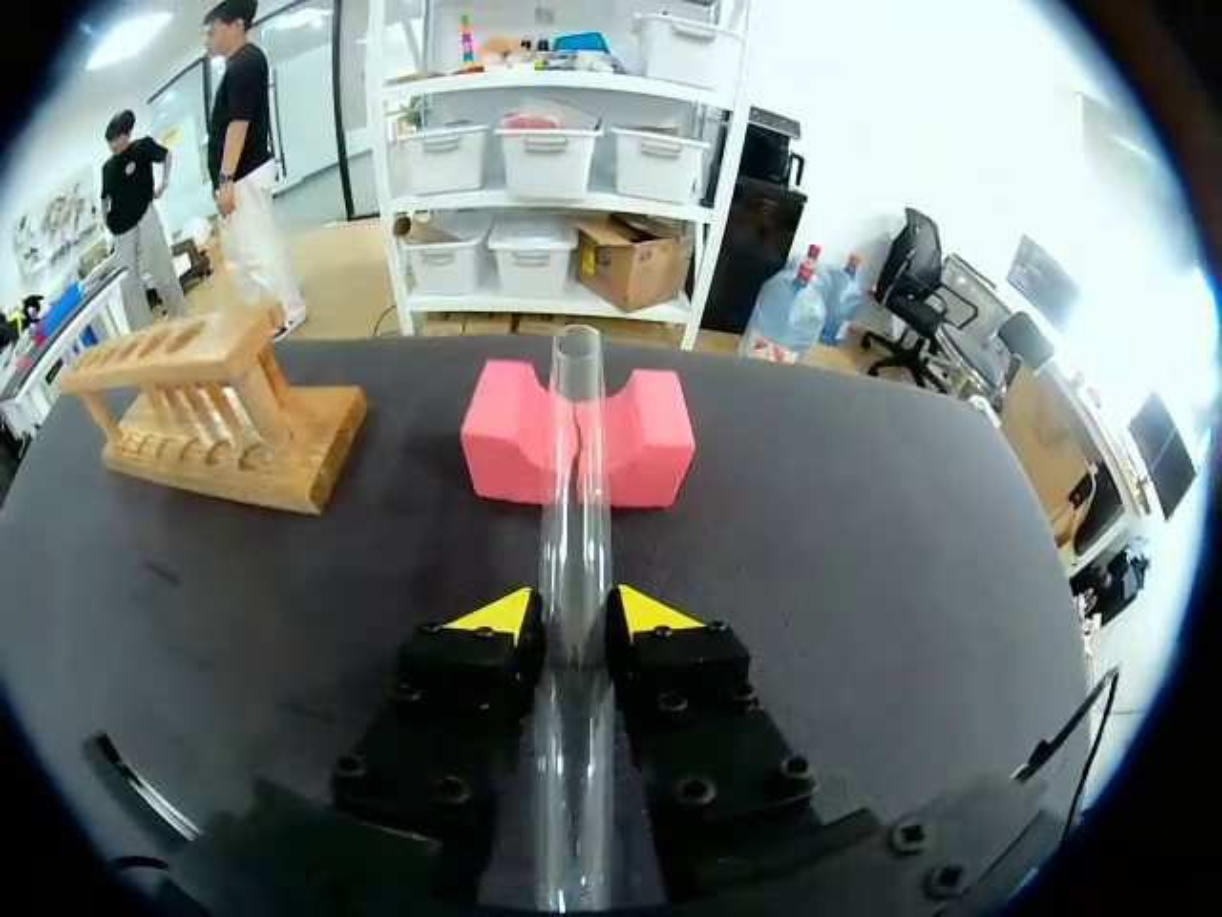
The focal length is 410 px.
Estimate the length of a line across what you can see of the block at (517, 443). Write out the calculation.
Physical span ≈ 5.4 cm
Endpoints: (506, 502), (532, 369)
Span in the image = √((532 − 506)² + (502 − 369)²) = 136 px
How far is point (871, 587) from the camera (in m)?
0.144
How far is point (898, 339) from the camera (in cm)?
184.2
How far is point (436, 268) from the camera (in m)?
1.296
